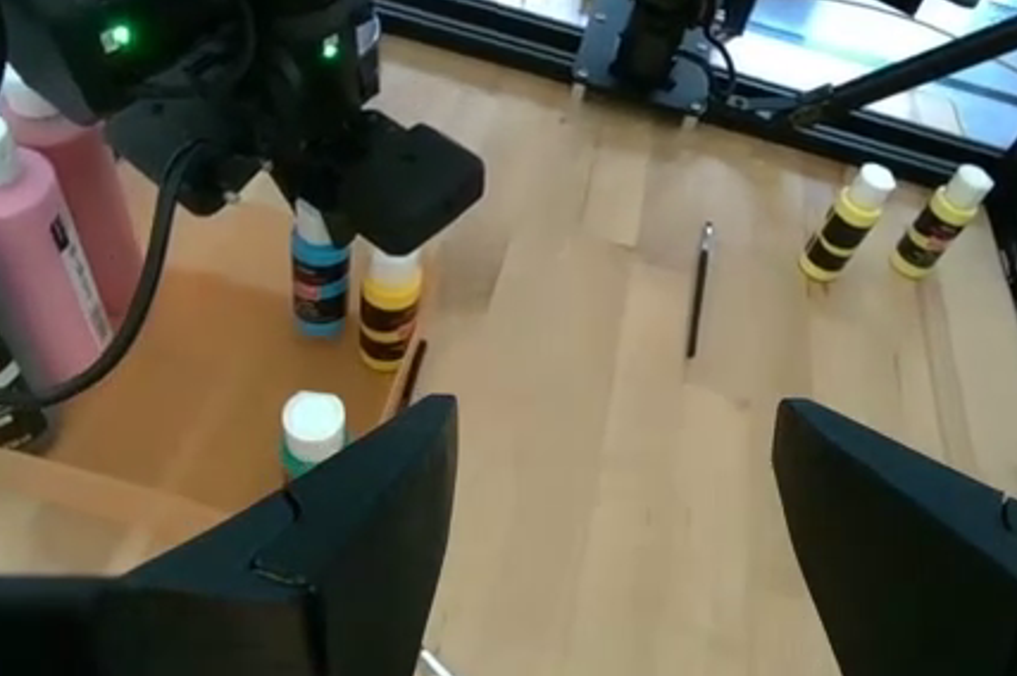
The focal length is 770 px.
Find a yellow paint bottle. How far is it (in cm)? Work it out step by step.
Position in the image: (856, 213)
Opposite edges: (812, 277), (884, 167)
Apparent size = sqrt((884 - 812)^2 + (277 - 167)^2) = 131 px
Physical size: about 10.0 cm
Depth = focal length * physical size / apparent size = 770 * 10.0 / 131 = 58.8 cm
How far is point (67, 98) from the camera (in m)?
0.25
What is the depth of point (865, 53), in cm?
251.0
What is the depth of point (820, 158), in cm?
72.7
